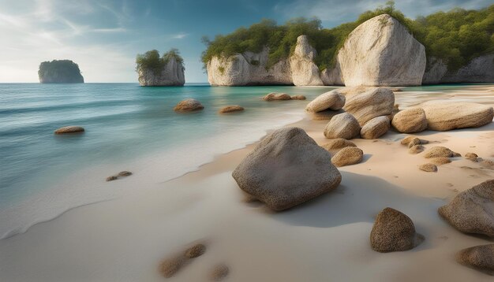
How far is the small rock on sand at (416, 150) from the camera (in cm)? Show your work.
Endpoints: (408, 150), (424, 148)
Real size ≈ 32.1 cm
Apparent size = √((424 - 408)² + (150 - 148)²) = 16 px
Focal length ≈ 230 px
Distance = focal length × real size / apparent size = 230 × 32.1 / 16 = 461.4 cm
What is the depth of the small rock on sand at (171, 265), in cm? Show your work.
Endpoints: (160, 274), (183, 256)
Real size ≈ 29.4 cm
Apparent size = √((183 - 160)² + (274 - 256)²) = 29 px
Distance = focal length × real size / apparent size = 230 × 29.4 / 29 = 233.2 cm
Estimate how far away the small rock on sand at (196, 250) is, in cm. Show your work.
Endpoints: (185, 256), (205, 246)
Real size ≈ 24.5 cm
Apparent size = √((205 - 185)² + (256 - 246)²) = 22 px
Distance = focal length × real size / apparent size = 230 × 24.5 / 22 = 256.1 cm
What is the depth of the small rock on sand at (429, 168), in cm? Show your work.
Endpoints: (418, 167), (437, 167)
Real size ≈ 31.1 cm
Apparent size = 437 - 418 = 19 px
Distance = focal length × real size / apparent size = 230 × 31.1 / 19 = 376.5 cm
